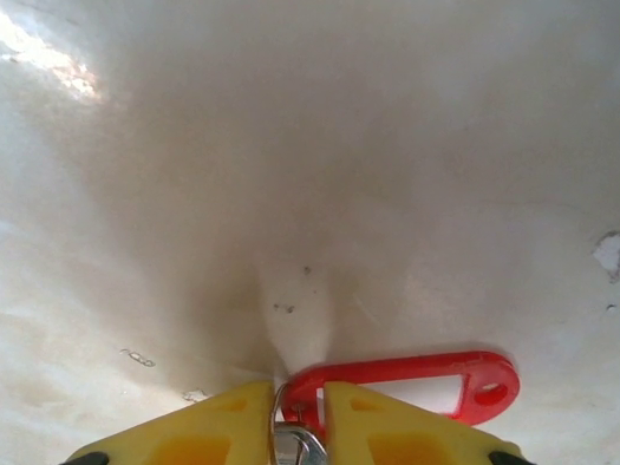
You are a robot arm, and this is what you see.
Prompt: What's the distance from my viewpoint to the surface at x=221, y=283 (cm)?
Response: Its depth is about 7.6 centimetres.

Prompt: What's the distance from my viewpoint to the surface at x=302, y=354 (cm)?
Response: Its depth is about 8.8 centimetres.

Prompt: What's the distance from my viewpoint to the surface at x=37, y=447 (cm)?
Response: Its depth is about 10.1 centimetres.

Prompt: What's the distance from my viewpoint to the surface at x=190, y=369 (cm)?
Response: Its depth is about 8.9 centimetres.

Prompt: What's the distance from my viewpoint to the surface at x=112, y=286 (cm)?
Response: Its depth is about 7.5 centimetres.

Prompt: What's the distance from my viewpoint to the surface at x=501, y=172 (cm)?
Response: Its depth is about 6.7 centimetres.

